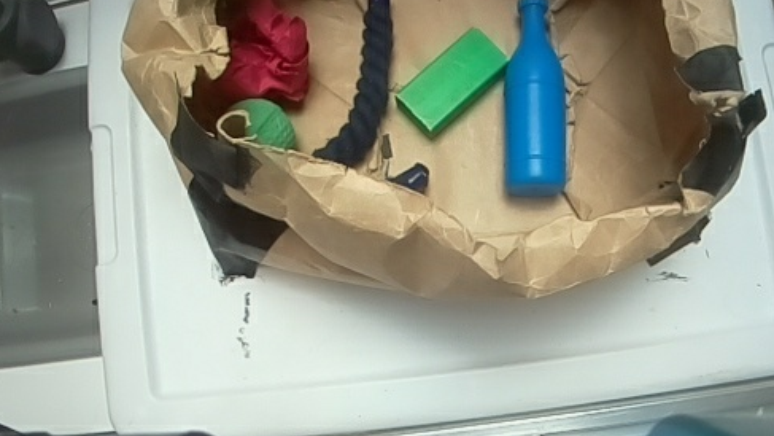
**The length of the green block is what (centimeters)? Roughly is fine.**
6 cm

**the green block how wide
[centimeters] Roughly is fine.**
3 cm

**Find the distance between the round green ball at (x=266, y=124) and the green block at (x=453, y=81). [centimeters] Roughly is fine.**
10 cm

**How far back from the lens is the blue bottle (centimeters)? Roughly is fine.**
27 cm

